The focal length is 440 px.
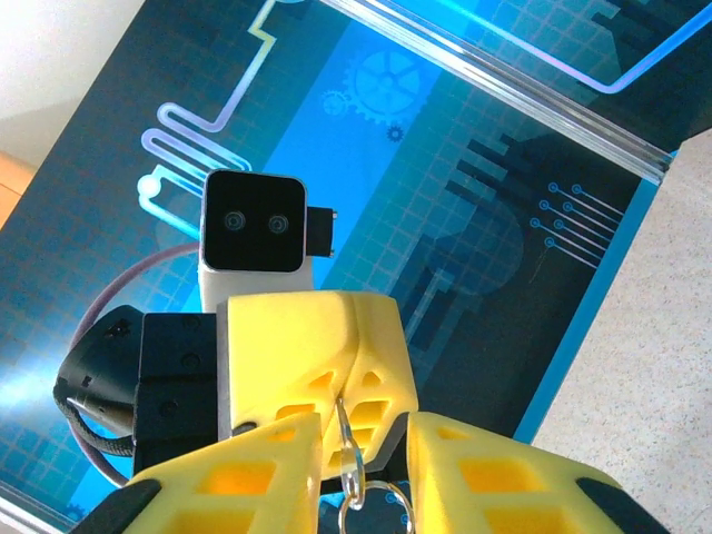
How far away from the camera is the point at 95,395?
20.6cm

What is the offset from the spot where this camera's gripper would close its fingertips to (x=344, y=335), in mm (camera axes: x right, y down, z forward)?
(-4, -20, 5)

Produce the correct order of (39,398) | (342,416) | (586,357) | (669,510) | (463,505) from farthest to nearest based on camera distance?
1. (39,398)
2. (586,357)
3. (669,510)
4. (342,416)
5. (463,505)

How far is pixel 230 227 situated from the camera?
0.179 m

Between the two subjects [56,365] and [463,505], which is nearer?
[463,505]

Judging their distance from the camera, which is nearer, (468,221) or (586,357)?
(586,357)

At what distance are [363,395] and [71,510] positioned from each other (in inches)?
33.22

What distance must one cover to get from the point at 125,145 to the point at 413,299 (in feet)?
1.886

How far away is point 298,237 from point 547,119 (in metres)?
0.741

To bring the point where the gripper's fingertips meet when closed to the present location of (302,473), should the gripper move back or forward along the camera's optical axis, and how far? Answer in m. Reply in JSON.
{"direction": "back", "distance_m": 0.024}

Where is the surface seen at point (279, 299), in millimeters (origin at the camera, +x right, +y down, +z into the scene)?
(-19, 7, 109)

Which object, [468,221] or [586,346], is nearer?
[586,346]

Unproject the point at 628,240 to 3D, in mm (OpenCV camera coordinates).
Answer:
(455, -52, 727)

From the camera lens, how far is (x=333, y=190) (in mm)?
772

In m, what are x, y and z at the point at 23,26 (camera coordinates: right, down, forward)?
(-0.829, -0.610, 1.075)

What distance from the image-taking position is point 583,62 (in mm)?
673

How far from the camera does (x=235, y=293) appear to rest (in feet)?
0.604

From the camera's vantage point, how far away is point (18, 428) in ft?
2.346

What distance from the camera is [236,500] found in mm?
59

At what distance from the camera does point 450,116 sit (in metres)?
0.787

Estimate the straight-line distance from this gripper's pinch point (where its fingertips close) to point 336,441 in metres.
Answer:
0.028

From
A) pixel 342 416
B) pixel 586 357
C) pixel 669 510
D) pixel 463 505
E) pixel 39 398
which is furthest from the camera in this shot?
pixel 39 398

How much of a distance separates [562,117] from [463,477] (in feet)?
2.730

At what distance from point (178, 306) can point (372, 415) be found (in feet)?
2.274

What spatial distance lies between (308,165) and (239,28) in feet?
0.935

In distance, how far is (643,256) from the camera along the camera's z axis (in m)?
0.642

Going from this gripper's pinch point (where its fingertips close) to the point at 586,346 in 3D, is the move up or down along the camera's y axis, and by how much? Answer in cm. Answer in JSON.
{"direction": "down", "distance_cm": 8.0}
